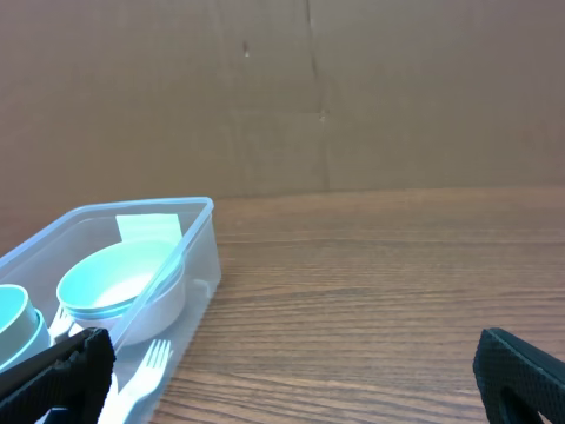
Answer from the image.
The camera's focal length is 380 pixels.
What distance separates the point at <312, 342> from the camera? The camera is 34.5 cm from the point at <312, 342>.
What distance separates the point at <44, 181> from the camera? The camera is 76.3 cm from the point at <44, 181>.
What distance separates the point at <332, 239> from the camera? The camera is 50.0 cm from the point at <332, 239>.
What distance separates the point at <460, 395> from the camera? The camera is 27.5 cm from the point at <460, 395>.
